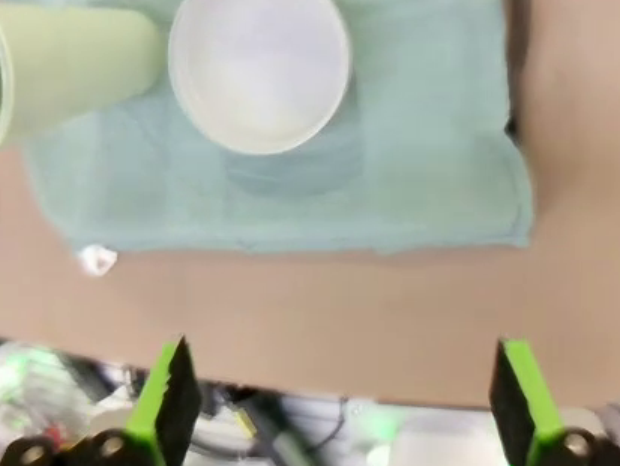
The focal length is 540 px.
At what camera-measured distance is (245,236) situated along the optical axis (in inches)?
15.73

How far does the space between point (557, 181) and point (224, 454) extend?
24.24 inches

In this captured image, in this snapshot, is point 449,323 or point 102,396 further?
point 102,396

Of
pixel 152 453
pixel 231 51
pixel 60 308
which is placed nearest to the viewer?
pixel 152 453

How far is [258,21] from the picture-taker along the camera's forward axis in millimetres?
331

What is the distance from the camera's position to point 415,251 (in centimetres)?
37.9

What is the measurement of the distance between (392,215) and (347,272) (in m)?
0.071

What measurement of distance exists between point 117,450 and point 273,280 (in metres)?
0.331

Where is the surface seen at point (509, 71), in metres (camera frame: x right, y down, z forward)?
(0.114, -0.092, 0.289)

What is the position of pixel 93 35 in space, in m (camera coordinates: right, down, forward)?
(-0.134, -0.119, 0.303)

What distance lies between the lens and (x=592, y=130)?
0.308 meters

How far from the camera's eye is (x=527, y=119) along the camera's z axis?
0.320 metres

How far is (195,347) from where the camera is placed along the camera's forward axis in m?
0.486

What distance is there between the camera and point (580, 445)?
9.4 cm

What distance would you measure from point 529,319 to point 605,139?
138mm

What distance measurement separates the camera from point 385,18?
12.58 inches

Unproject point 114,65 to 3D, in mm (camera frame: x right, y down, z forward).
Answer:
(-128, -107, 329)

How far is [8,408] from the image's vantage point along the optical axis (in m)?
0.845

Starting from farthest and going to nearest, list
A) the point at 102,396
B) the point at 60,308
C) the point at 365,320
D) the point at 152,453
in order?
the point at 102,396 > the point at 60,308 > the point at 365,320 > the point at 152,453

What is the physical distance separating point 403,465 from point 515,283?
297mm

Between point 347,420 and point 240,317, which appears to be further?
point 347,420

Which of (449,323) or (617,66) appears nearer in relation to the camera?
(617,66)

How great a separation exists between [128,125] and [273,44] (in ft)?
0.486
